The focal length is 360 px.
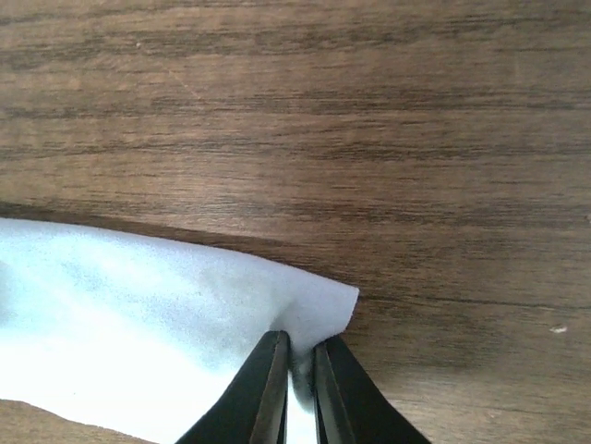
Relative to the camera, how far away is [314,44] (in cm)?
7.6

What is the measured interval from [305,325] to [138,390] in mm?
59

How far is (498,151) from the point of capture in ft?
0.25

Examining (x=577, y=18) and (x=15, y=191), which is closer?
(x=577, y=18)

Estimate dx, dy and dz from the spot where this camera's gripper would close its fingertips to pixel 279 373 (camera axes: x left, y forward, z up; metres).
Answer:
(0.005, -0.019, 0.002)

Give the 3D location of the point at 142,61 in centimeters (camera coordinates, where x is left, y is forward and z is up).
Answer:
(3.5, 8.3, 3.7)

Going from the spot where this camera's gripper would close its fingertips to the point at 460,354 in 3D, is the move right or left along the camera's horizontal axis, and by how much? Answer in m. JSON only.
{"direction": "right", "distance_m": 0.041}

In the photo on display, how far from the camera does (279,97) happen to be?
80mm

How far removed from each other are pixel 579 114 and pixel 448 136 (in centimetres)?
2.5

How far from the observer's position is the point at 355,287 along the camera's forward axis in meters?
0.09

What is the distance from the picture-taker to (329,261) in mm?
89

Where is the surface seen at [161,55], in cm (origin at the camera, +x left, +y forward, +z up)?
(3.0, 8.2, 3.8)

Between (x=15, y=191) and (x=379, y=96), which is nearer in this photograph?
(x=379, y=96)

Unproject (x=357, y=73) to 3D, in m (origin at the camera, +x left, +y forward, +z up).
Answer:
(-0.014, 0.076, 0.032)

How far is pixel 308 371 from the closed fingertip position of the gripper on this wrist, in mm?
5

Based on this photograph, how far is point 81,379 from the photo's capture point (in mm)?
111

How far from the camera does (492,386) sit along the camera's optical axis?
0.301 feet

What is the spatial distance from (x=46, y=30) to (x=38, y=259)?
0.06 metres

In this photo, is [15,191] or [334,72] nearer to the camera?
[334,72]

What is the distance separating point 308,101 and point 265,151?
0.59 inches

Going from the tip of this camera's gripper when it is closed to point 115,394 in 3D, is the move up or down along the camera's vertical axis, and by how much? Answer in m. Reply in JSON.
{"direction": "down", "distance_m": 0.019}

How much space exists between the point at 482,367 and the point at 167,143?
0.317ft

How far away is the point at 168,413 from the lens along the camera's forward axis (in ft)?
0.36

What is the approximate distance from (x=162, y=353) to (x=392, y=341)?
0.209 feet

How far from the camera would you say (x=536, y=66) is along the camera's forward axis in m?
0.07
